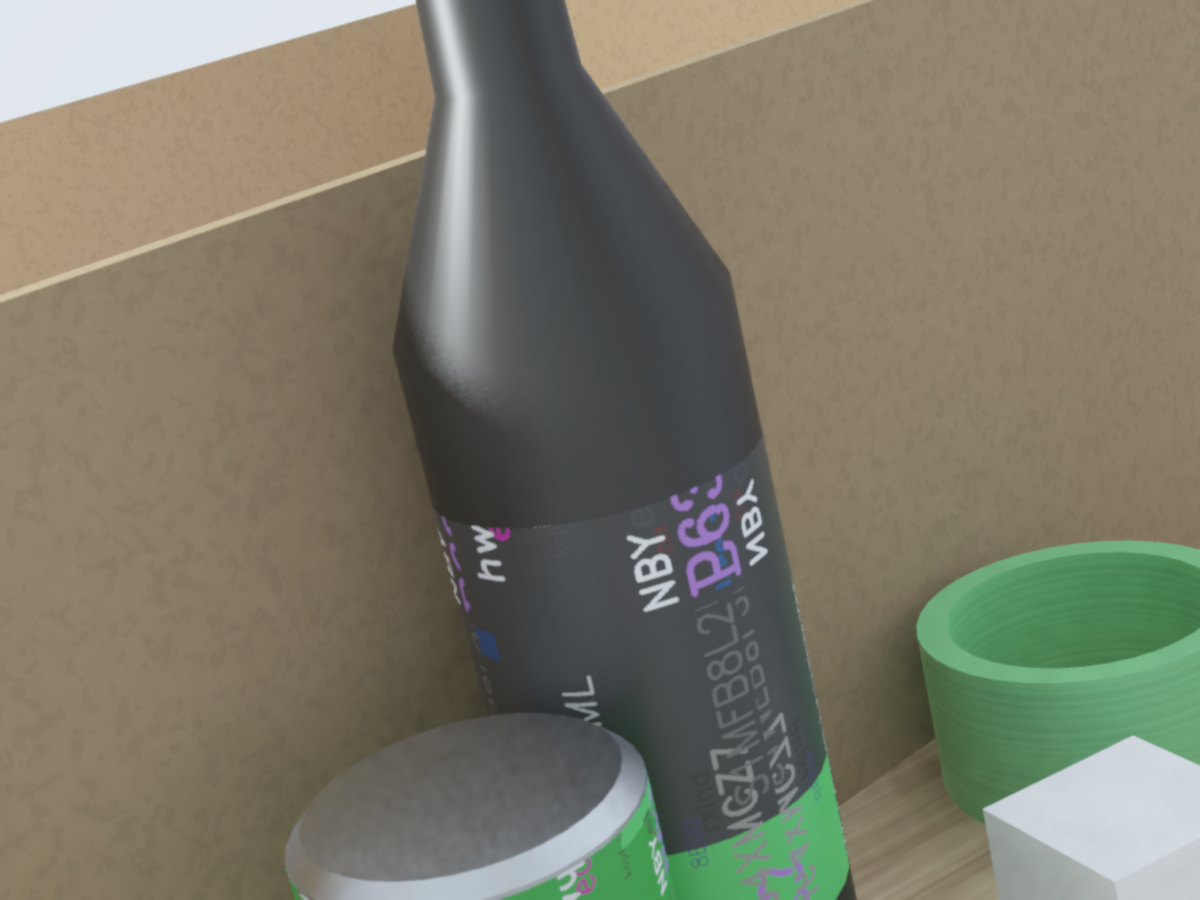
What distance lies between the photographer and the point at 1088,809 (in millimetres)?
458

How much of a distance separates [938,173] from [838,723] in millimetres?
164

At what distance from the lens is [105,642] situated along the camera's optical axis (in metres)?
0.418

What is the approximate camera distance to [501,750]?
16.04 inches

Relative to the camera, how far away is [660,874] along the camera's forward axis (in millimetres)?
390

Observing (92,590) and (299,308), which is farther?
(299,308)

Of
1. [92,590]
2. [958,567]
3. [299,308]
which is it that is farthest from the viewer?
[958,567]

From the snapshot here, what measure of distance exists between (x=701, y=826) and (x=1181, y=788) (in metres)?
0.116

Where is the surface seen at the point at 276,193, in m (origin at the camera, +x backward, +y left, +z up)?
(-0.886, 0.145, 0.115)

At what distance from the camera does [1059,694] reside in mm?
518

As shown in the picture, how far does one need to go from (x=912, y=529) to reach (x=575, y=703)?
0.194 m

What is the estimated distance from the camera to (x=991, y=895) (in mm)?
517

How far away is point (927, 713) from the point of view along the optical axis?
601 mm

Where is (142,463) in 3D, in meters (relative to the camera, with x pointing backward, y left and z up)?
(-0.420, 0.097, -0.003)

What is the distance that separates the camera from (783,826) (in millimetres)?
441

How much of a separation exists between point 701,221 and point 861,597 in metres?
0.127

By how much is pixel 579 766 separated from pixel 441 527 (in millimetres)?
70

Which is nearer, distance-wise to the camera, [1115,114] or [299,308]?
[299,308]

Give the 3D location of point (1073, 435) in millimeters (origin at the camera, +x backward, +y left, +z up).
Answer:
(-637, -153, 5)

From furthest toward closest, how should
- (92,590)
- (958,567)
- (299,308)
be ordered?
(958,567)
(299,308)
(92,590)

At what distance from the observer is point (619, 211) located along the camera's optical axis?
0.405 metres

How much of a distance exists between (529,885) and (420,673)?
118mm
